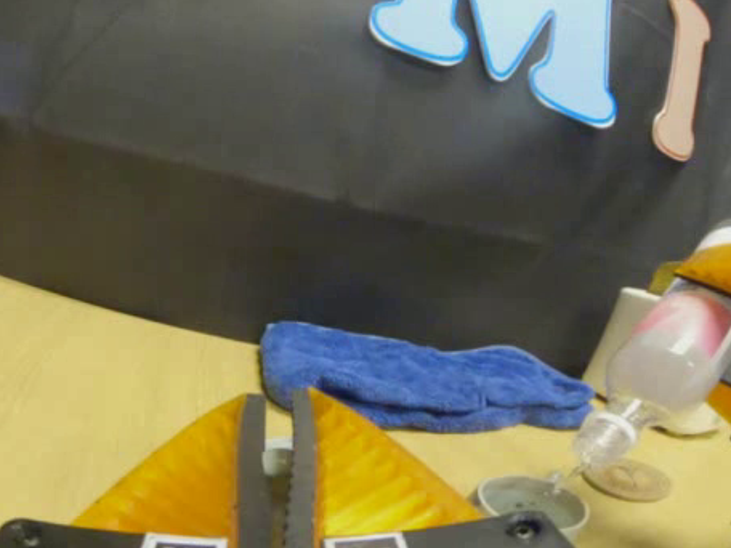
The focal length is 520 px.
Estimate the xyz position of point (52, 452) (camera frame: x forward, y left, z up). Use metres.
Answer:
(0.238, 0.167, -0.127)

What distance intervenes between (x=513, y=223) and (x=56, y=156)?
1.742ft

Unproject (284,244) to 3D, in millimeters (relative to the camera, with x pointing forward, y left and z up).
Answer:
(530, 84, 35)

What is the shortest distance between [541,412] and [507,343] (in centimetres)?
17.3

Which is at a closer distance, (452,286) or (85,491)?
(85,491)

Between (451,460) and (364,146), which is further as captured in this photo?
(364,146)

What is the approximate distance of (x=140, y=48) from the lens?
41.7 centimetres

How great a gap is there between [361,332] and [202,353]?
18.8 centimetres

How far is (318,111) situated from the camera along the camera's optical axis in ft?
1.645

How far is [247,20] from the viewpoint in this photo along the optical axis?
448mm

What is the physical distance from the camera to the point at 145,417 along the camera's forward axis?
12.78 inches

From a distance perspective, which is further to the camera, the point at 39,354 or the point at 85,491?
the point at 39,354

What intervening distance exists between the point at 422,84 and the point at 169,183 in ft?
0.997

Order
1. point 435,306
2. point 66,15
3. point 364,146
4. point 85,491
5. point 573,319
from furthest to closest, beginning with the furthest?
point 573,319
point 435,306
point 364,146
point 66,15
point 85,491

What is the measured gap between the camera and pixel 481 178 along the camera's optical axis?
1.942ft

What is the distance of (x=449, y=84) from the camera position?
0.547 metres

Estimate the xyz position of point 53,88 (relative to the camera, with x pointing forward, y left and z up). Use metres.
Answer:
(0.396, 0.300, 0.194)

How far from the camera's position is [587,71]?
0.615 metres

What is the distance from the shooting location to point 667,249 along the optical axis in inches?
30.02

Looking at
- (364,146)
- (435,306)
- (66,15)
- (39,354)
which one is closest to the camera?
(39,354)

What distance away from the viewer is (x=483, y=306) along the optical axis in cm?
64.2

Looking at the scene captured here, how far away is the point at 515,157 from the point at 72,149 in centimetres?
50.6

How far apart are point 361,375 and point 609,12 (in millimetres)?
666
